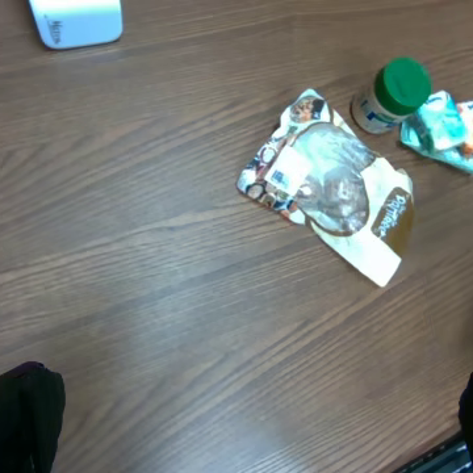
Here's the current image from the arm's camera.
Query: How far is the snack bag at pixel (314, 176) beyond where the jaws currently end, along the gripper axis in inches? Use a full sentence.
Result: The gripper's remaining advance to be level with the snack bag at pixel (314, 176) is 16.4 inches.
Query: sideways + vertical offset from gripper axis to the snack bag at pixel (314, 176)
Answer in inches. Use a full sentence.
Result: Move the gripper 2.7 inches to the right and 3.4 inches down.
